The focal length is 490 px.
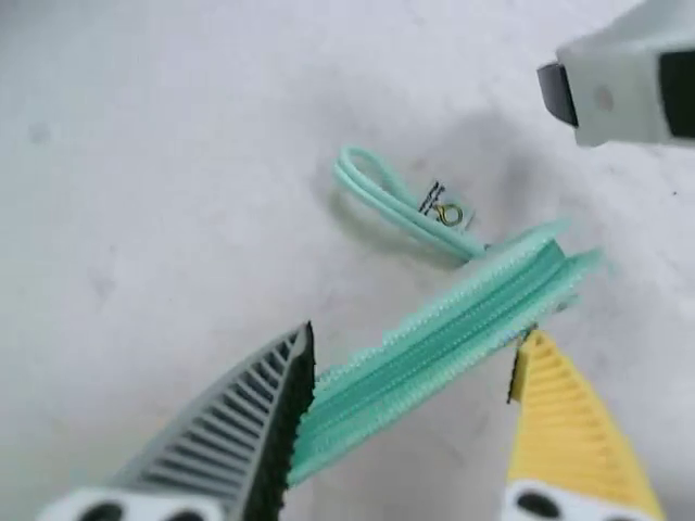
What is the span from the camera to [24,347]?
26.4 centimetres

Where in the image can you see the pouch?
(456, 316)

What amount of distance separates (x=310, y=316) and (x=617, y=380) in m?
0.157

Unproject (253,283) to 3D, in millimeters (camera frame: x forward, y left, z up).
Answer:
(266, 51, -12)

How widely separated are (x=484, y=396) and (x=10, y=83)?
343 mm

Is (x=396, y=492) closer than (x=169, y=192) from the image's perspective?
Yes

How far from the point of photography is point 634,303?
0.831 ft

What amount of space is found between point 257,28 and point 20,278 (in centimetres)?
20.6

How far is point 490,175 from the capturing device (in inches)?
10.92

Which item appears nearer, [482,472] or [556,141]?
[482,472]

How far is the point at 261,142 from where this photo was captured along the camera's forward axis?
0.290m

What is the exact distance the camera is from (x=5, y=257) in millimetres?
279

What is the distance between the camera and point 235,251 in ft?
0.893

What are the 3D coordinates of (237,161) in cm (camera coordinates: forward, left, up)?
(28.8, 6.5, 5.9)

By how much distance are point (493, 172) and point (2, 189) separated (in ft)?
0.944

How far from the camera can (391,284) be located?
10.30 inches

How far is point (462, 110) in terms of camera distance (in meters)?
0.290
